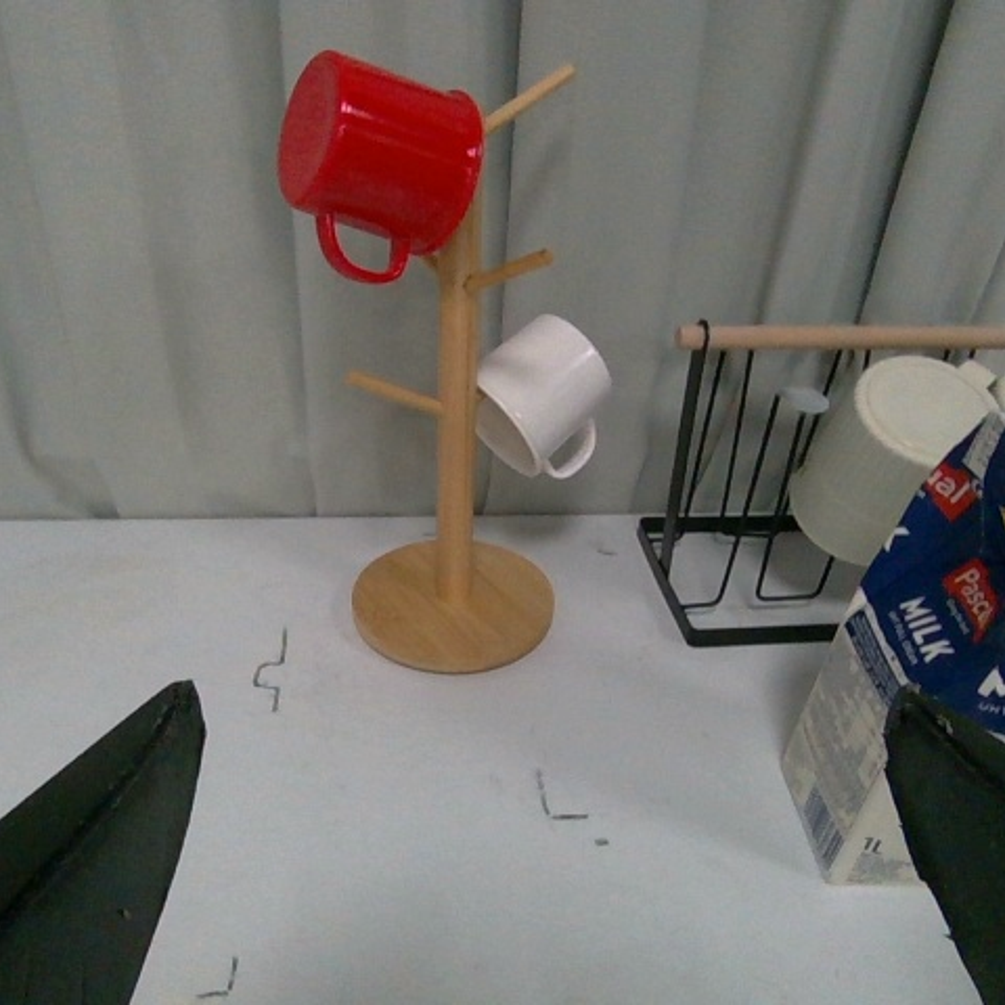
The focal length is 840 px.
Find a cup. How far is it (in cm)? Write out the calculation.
Pixel: (380, 155)
Edge pixels: (341, 271), (403, 78)
Apparent span = √((403 − 341)² + (271 − 78)²) = 203 px
Real span ≈ 8.3 cm
Depth = focal length × real span ÷ apparent span = 840 × 8.3 ÷ 203 = 34.3 cm
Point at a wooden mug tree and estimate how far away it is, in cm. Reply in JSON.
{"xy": [455, 601], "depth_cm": 51.7}
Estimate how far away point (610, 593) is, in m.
0.553
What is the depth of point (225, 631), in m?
0.515
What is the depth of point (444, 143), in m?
0.352
